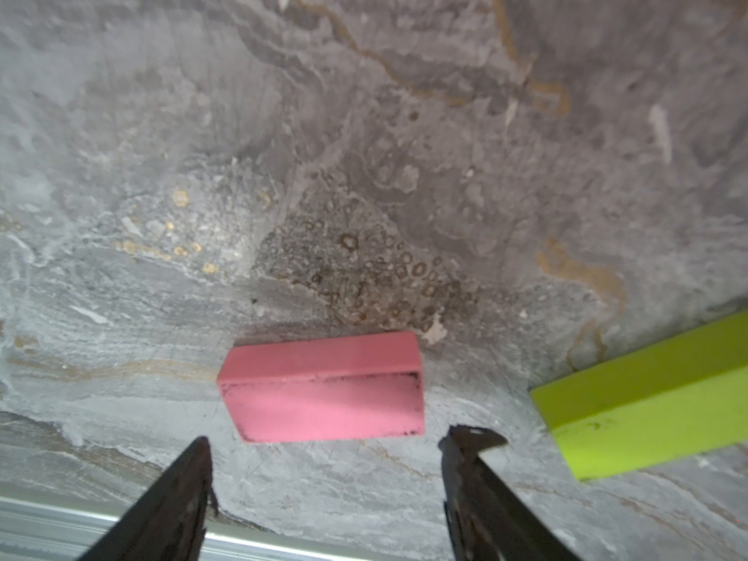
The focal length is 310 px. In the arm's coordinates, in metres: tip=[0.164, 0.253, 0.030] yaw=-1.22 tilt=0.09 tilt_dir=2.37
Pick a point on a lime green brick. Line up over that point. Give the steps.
Lime green brick: pixel (671, 399)
Going straight down, the gripper lands at: (332, 442)
Error right in the picture ≈ 0.088 m
Error up in the picture ≈ 0.026 m
Picture right, in the arm's axes = (cos(yaw), sin(yaw)) = (cos(-1.22), sin(-1.22)) = (0.344, -0.939)
Picture up, in the arm's axes = (-sin(yaw), cos(yaw)) = (0.939, 0.344)
Move = error right · picture right + error up · picture up = 0.088 · (0.344, -0.939) + 0.026 · (0.939, 0.344) = (0.055, -0.074) m
Target = tip + move = (0.164, 0.253) + (0.055, -0.074) = (0.219, 0.179) m
Length of the move = √(0.055² + (-0.074)²) = 0.092 m
Lined up before the move (within 0.02 m)? 0.092 ≥ 0.02, so no
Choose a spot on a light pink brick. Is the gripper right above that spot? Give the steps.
Light pink brick: pixel (323, 388)
Going straight down, the gripper lands at: (332, 442)
Error right in the picture ≈ -0.003 m
Error up in the picture ≈ 0.022 m
Picture right, in the arm's axes = (cos(yaw), sin(yaw)) = (cos(-1.22), sin(-1.22)) = (0.344, -0.939)
Picture up, in the arm's axes = (-sin(yaw), cos(yaw)) = (0.939, 0.344)
Move = error right · picture right + error up · picture up = -0.003 · (0.344, -0.939) + 0.022 · (0.939, 0.344) = (0.020, 0.010) m
Target = tip + move = (0.164, 0.253) + (0.020, 0.010) = (0.184, 0.263) m
Length of the move = √(0.020² + 0.010²) = 0.022 m
Lined up (within 0.02 m)? 0.022 ≥ 0.02, so no
